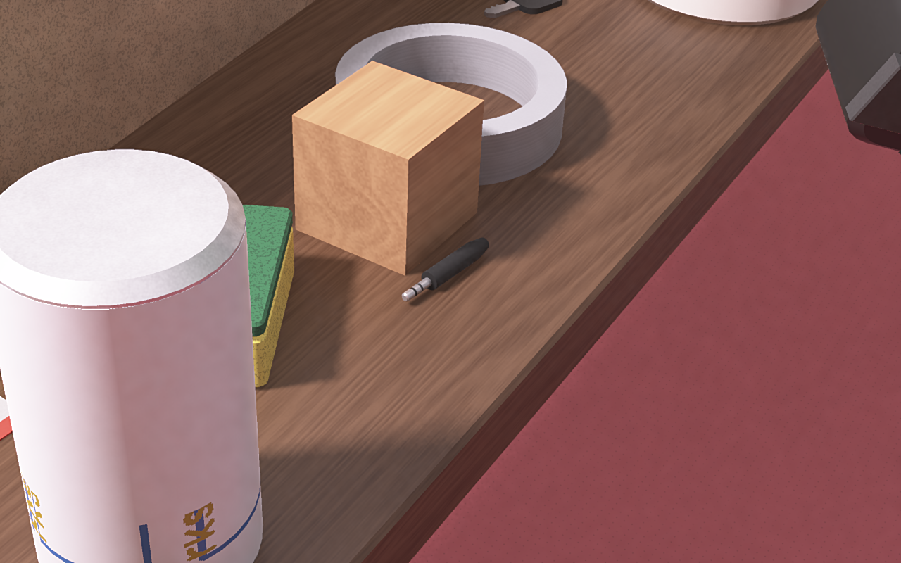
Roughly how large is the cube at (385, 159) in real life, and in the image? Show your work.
Physical size ≈ 7.3 cm
Edges: (352, 253), (415, 76)
Size in the image = √((415 − 352)² + (253 − 76)²) = 188 px
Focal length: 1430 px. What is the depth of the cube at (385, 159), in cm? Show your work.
Depth = focal length × physical size / size in the image = 1430 × 7.3 / 188 = 55.5 cm
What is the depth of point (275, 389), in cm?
49.0
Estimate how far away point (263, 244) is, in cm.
50.7
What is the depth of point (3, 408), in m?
0.476
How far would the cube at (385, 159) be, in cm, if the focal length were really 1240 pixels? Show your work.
Depth = focal length × physical size / size in the image = 1240 × 7.3 / 188 = 48.1 cm
